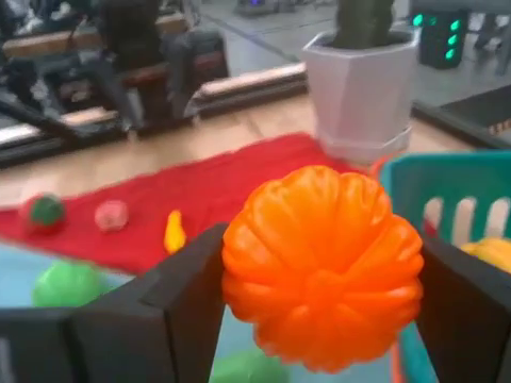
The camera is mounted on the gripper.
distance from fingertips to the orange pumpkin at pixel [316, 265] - 27 millimeters
